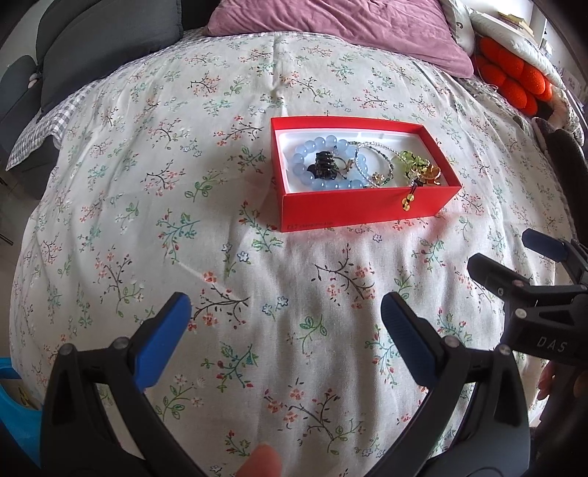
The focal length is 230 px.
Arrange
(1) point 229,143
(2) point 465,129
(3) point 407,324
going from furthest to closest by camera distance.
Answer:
(2) point 465,129 → (1) point 229,143 → (3) point 407,324

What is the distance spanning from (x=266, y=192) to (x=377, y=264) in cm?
12.4

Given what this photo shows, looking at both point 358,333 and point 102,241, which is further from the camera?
point 102,241

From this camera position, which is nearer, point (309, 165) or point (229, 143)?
point (309, 165)

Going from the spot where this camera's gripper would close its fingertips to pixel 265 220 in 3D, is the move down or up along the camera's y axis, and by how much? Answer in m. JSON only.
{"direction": "up", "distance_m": 0.044}

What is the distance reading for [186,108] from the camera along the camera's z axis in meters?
0.28

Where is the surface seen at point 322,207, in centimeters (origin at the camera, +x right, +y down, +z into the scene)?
(2.9, -1.8, 17.1)

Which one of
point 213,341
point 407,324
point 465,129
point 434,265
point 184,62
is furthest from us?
point 184,62

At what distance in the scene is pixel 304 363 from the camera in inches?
5.85

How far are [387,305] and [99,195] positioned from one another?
0.34m

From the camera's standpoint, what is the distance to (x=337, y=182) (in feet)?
0.58

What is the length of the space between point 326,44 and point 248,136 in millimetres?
295

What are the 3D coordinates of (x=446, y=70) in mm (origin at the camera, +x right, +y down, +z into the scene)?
(498, -493, 420)

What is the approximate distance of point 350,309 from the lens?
170 mm

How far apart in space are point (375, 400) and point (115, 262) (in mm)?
262

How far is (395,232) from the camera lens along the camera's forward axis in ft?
0.66

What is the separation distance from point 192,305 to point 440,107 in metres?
0.48

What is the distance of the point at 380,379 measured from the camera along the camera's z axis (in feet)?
0.45

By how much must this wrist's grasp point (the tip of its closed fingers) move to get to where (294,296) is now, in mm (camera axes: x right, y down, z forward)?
(8, 17, 44)

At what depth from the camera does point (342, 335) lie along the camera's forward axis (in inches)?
6.29

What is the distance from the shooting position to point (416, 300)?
0.17m

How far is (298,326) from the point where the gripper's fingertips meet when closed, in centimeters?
5.2

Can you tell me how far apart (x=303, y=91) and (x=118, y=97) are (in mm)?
375

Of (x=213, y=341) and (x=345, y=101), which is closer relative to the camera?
(x=213, y=341)

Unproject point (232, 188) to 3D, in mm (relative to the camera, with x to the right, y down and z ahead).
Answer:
(-49, -41, 208)

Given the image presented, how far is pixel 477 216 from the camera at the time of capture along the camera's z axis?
208mm

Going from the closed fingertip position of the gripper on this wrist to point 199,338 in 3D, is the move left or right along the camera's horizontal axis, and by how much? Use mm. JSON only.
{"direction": "left", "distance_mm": 64}
